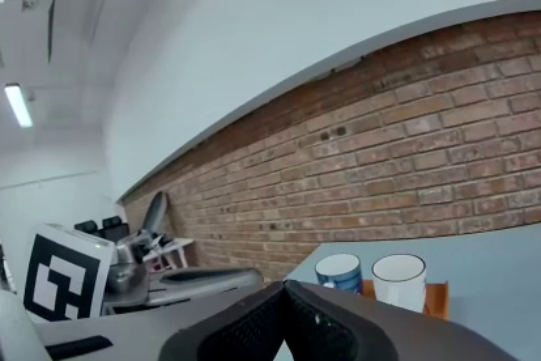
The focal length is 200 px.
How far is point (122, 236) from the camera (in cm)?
263.5
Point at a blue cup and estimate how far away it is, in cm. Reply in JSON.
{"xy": [337, 274], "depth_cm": 29.2}
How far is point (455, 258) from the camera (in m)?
0.428
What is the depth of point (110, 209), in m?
3.091
